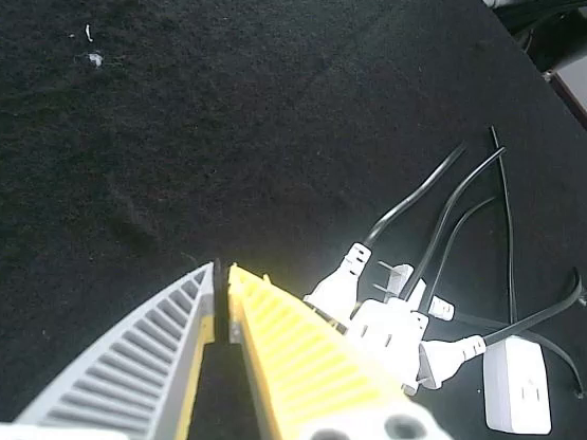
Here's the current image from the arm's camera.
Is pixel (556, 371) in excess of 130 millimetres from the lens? yep
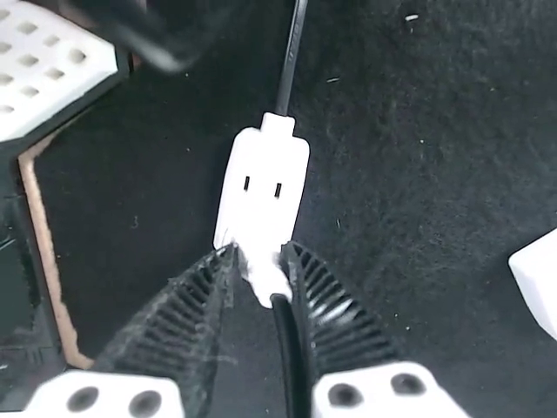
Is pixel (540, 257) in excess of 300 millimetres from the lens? nope
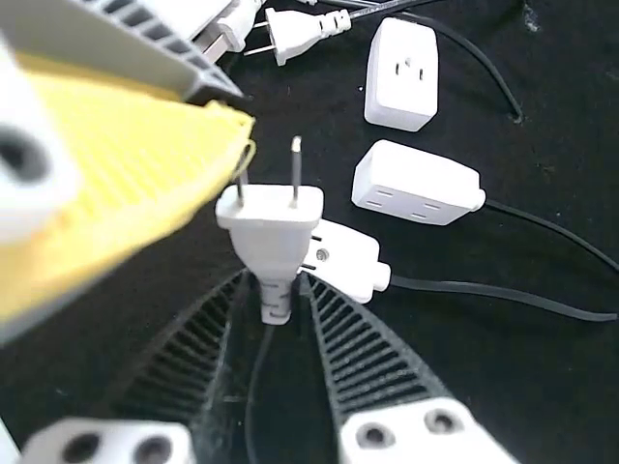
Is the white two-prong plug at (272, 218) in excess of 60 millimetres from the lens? yep
